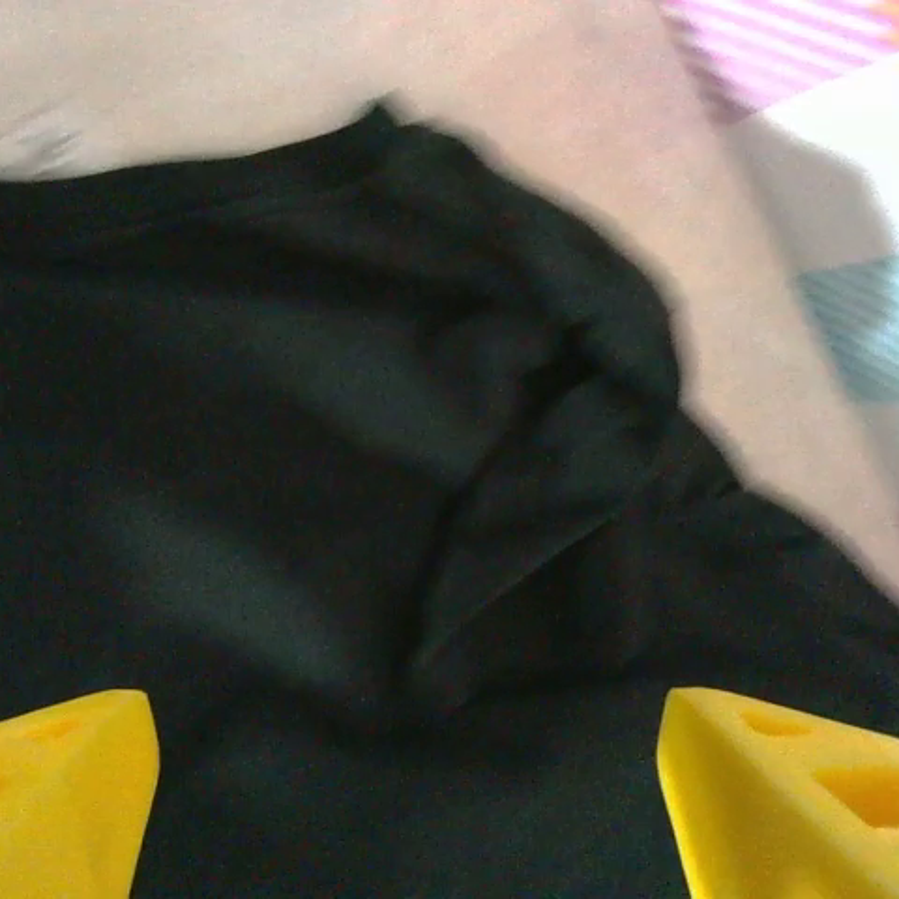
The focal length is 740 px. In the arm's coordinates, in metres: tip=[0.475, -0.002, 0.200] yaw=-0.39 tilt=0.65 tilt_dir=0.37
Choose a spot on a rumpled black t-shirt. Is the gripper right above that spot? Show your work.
Rumpled black t-shirt: at (188, 469)
Going straight down, the gripper lands at: (155, 551)
Offset right in the image ≈ 0.010 m
Offset up in the image ≈ 0.027 m
Image right, in the arm's axes = (cos(yaw), sin(yaw)) = (cos(-0.39), sin(-0.39)) = (0.925, -0.380)
Image up, in the arm's axes = (-sin(yaw), cos(yaw)) = (0.380, 0.925)
Move = offset right × image right + offset up × image up = 0.010 × (0.925, -0.380) + 0.027 × (0.380, 0.925) = (0.020, 0.021) m
Goal = tip + move = (0.475, -0.002) + (0.020, 0.021) = (0.495, 0.019) m
Length of the move = √(0.020² + 0.021²) = 0.029 m
Lined up (within 0.02 m)? 0.029 ≥ 0.02, so no
